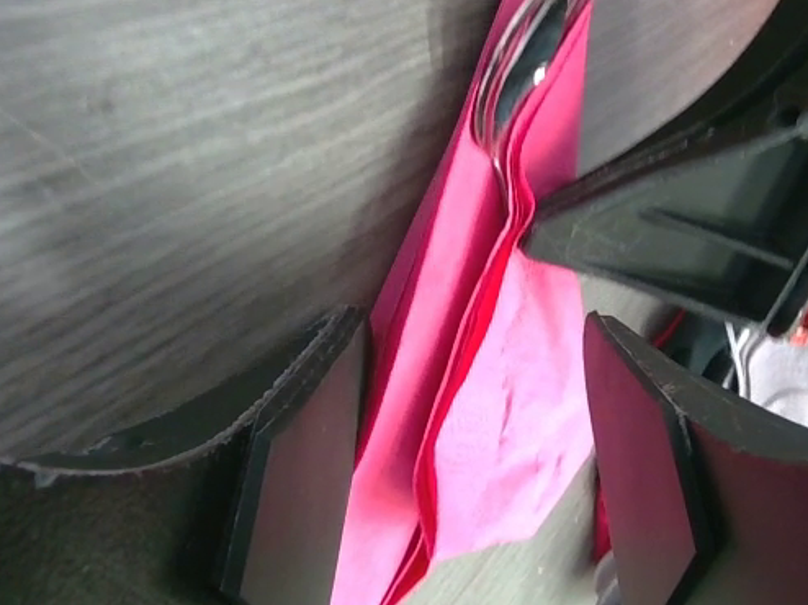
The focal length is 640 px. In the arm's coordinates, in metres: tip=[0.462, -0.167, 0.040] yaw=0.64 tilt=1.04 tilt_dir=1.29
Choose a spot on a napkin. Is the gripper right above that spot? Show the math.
Napkin: pixel (476, 435)
Spot straight below the gripper: (395, 295)
Error right in the image: about 0.022 m
Error up in the image: about -0.050 m
Image right, in the arm's axes = (cos(yaw), sin(yaw)) = (cos(0.64), sin(0.64)) = (0.802, 0.597)
Image up, in the arm's axes = (-sin(yaw), cos(yaw)) = (-0.597, 0.802)
Move = error right * image right + error up * image up = 0.022 * (0.802, 0.597) + (-0.050) * (-0.597, 0.802) = (0.047, -0.027) m
Goal = tip + move = (0.462, -0.167) + (0.047, -0.027) = (0.509, -0.194) m
Length of the move = sqrt(0.047^2 + (-0.027)^2) = 0.054 m
Lined up (within 0.02 m)? 0.054 >= 0.02, so no
